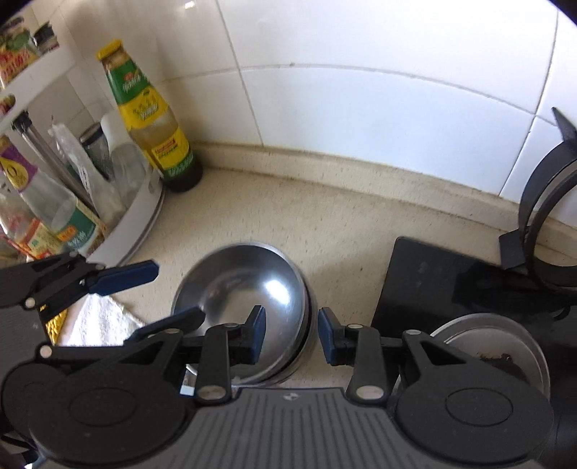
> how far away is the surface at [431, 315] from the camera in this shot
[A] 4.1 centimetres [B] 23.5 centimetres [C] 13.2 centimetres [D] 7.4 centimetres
B
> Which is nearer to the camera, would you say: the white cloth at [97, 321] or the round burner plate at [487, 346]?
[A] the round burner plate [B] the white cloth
A
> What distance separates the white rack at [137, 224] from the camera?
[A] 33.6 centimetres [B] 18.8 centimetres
A
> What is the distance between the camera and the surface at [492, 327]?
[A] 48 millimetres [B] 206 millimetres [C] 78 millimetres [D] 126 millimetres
B
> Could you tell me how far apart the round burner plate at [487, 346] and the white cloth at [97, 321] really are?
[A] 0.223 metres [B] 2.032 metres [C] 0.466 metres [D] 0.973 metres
C
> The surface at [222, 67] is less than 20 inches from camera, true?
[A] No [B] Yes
B
